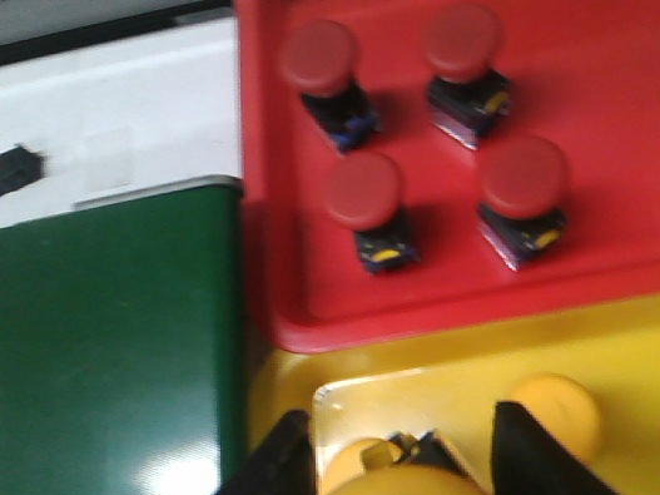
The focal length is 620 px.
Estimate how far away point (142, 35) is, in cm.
40.9
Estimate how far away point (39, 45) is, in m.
0.417
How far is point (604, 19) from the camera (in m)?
0.360
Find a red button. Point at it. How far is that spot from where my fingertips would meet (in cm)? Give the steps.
Where the fingertips would meet: at (412, 455), depth: about 11.7 cm
Red button: at (464, 36), depth: about 28.6 cm
Forward = object depth - fingertip depth = 28.6 - 11.7 = 16.9 cm
Right of the fingertips: about 2.8 cm
Down from the fingertips: about -14.7 cm
Distance = sqrt(forward^2 + right^2 + down^2) = sqrt(16.9^2 + 2.8^2 + (-14.7)^2) = 22.6 cm
